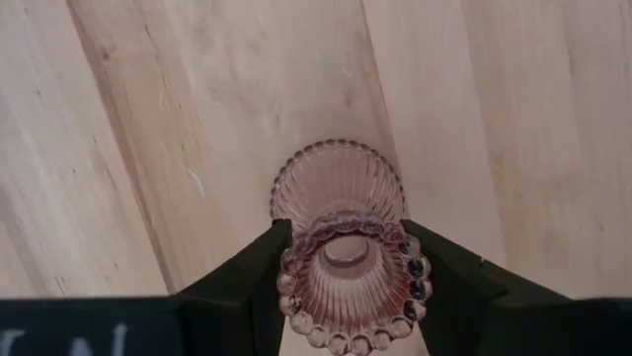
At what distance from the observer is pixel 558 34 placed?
0.157 metres

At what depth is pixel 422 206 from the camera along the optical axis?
17.0cm

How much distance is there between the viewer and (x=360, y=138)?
0.542 feet

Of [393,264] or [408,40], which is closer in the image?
[393,264]

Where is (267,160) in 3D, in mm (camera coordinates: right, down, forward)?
(-27, -11, 167)

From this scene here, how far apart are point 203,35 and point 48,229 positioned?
0.446ft

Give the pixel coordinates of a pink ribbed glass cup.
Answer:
[340, 232]

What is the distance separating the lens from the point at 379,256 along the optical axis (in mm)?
96

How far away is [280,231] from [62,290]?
0.166m

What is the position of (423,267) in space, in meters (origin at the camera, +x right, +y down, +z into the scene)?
(0.027, 0.022, 0.081)

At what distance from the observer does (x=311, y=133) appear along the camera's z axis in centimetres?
16.5

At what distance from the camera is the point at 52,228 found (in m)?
0.174

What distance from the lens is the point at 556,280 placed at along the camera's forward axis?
176 mm

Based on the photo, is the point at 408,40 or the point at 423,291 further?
the point at 408,40

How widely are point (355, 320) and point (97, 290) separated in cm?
16.7

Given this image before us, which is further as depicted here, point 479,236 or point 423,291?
point 479,236

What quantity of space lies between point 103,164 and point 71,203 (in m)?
0.029

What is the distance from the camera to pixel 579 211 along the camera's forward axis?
171 mm
